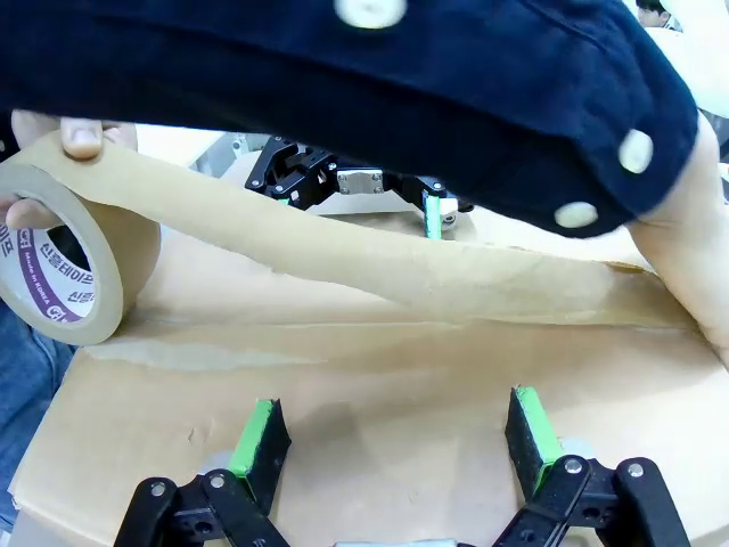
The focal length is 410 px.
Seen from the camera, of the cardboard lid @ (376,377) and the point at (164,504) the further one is the cardboard lid @ (376,377).
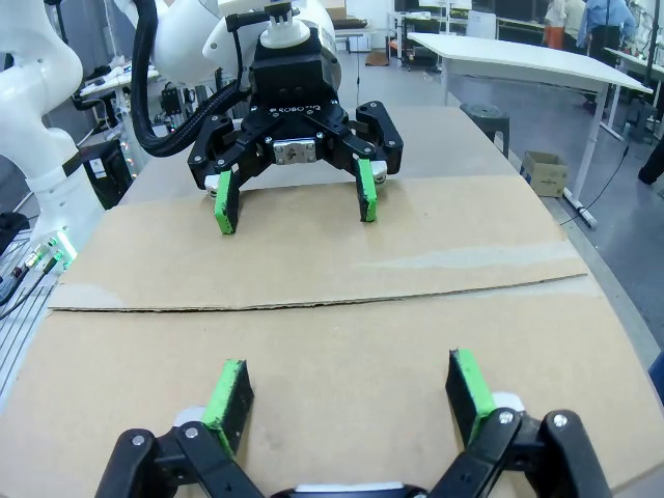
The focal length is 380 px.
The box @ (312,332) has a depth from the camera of sixteen centimetres.
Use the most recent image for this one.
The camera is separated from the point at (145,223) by twenty-five centimetres.
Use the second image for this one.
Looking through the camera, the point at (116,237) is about twenty-two centimetres away.
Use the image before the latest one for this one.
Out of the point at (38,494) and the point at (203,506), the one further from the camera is the point at (38,494).
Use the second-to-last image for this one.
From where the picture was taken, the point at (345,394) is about eighteen centimetres away.
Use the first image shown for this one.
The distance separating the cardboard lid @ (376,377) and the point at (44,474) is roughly eighteen centimetres.
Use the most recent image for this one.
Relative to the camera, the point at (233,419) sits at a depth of eleven centimetres.
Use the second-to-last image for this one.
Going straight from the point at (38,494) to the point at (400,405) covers nineteen centimetres.
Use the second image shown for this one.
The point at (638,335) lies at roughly one hundred thirteen centimetres from the camera.
